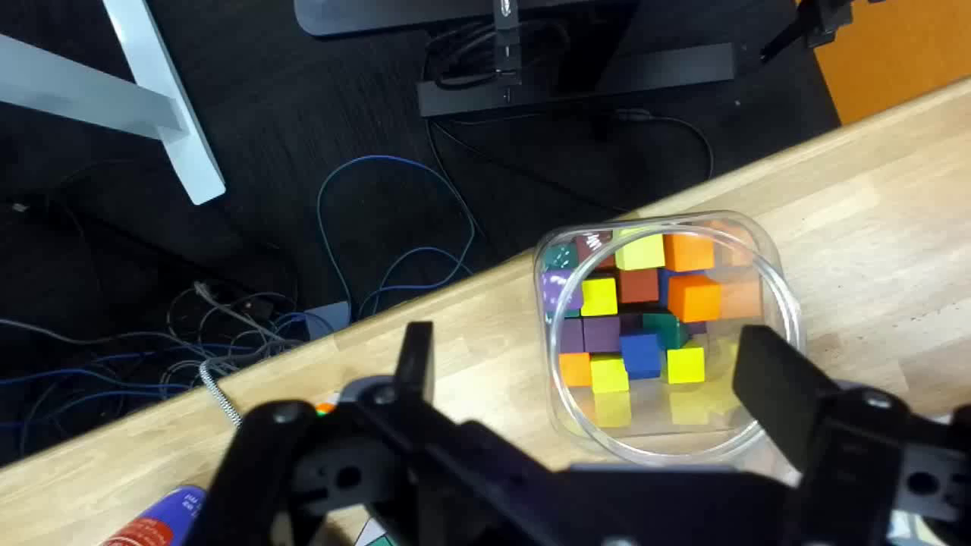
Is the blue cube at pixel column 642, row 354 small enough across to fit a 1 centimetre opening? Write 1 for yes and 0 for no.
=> 0
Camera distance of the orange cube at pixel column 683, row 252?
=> Approx. 36.4 centimetres.
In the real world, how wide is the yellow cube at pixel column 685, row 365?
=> Approx. 2.6 centimetres.
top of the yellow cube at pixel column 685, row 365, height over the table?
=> Approx. 5.5 centimetres.
